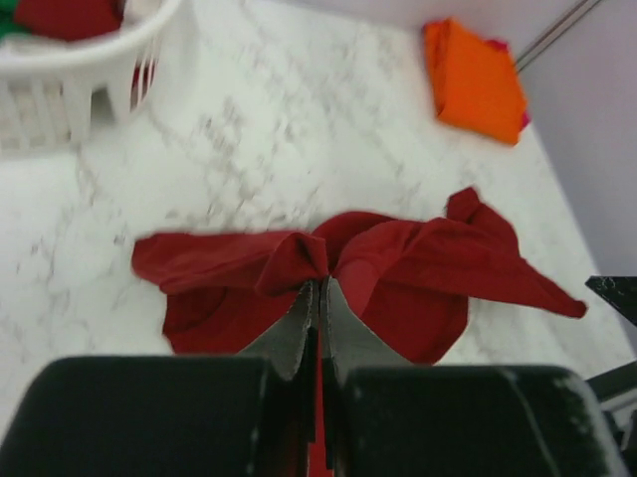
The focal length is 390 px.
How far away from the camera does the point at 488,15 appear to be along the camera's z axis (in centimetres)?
78.0

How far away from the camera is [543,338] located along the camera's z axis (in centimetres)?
61.0

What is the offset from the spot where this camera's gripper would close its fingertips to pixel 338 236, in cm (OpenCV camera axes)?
(2.1, -2.4, 34.6)

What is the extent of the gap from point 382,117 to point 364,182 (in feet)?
0.461

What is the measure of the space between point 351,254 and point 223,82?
0.337 metres

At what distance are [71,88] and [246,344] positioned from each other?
284 millimetres

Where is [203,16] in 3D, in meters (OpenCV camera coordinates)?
(-0.174, -0.324, 0.559)

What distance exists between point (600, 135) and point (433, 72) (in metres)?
0.381

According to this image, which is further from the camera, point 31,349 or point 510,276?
point 510,276

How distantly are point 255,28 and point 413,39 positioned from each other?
13.21 inches

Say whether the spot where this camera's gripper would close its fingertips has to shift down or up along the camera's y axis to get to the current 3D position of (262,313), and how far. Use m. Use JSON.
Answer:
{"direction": "down", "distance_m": 0.061}

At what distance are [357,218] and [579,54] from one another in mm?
681

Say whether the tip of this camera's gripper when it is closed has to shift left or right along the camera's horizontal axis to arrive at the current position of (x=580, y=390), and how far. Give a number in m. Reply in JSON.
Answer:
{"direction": "right", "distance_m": 0.024}

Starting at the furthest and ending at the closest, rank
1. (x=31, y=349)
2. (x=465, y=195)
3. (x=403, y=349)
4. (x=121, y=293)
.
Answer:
(x=465, y=195), (x=403, y=349), (x=121, y=293), (x=31, y=349)

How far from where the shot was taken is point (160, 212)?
43.0 centimetres

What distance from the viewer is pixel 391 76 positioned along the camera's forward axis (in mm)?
690

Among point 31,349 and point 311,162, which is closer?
point 31,349

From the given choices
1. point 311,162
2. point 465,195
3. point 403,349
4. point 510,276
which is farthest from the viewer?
point 465,195

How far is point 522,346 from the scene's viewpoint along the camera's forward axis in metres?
0.584

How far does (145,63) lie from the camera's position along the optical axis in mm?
392

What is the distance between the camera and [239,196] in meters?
0.477

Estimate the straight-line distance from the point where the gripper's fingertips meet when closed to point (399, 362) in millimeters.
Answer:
78

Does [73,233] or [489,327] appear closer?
[73,233]

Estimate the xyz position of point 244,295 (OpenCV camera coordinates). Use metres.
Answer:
(-0.086, 0.060, 0.421)

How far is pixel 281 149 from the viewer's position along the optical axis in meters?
0.529

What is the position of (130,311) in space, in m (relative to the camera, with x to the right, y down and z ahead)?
(-0.191, 0.071, 0.382)

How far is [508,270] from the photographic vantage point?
0.425 metres
